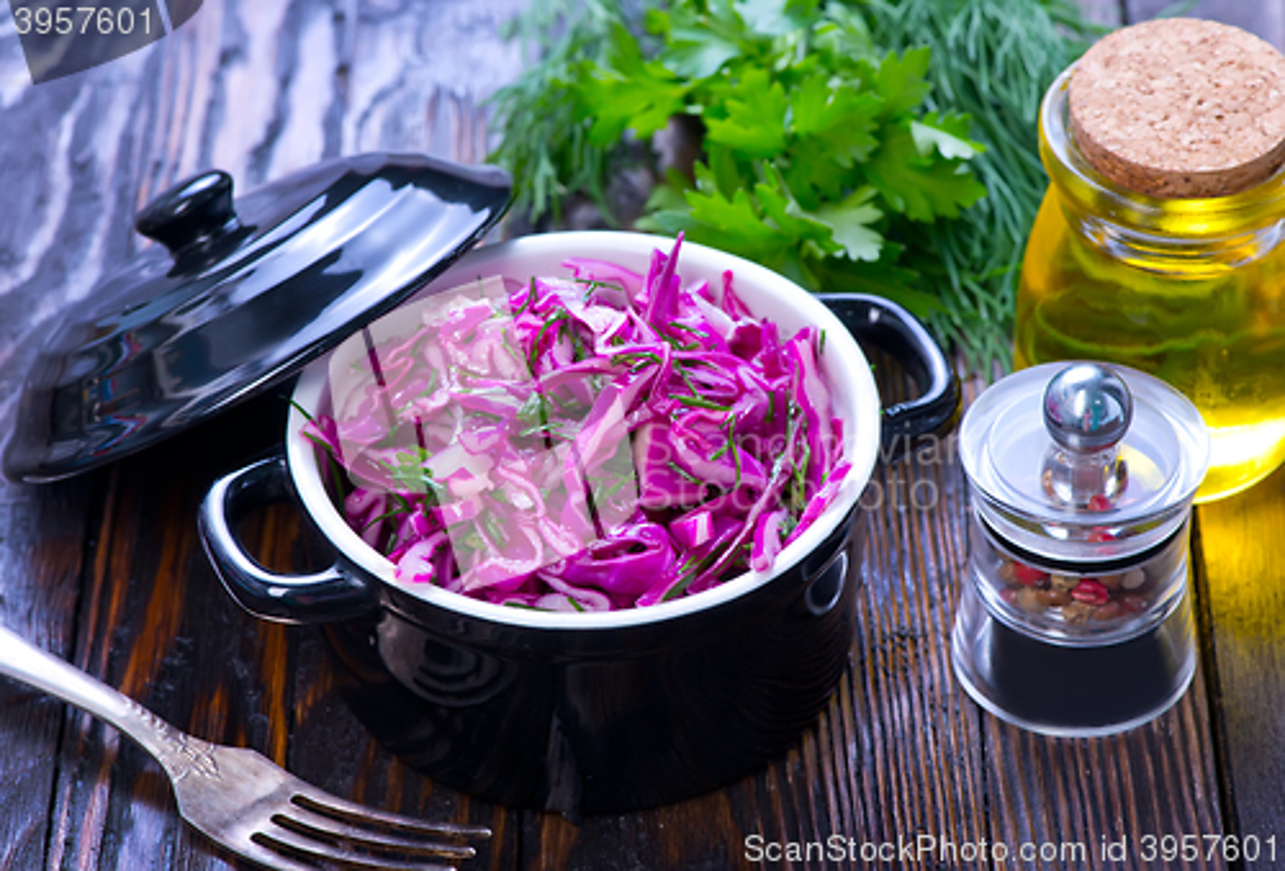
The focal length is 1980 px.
<question>Distance of the black ceramic pot from the lens, in m? Number only.</question>
<answer>0.336</answer>
<question>I want to know how far the pot handle @ column 258, row 579 is from the camera. Give it in m. Number only.</question>
<answer>0.340</answer>
<question>Which one's further back, point column 988, row 124 or point column 1263, row 309?</question>
<answer>point column 988, row 124</answer>
<question>what depth is the lid knob @ column 191, row 211 at
Give it in m. Number only.</question>
<answer>0.378</answer>
<question>Which lies at a shorter distance from the camera: point column 173, row 484 or the fork tine @ column 363, row 836?</question>
<answer>fork tine @ column 363, row 836</answer>
<question>Guess how far point column 301, row 651 is from the lens. Give it in m. Number only.</question>
<answer>0.399</answer>
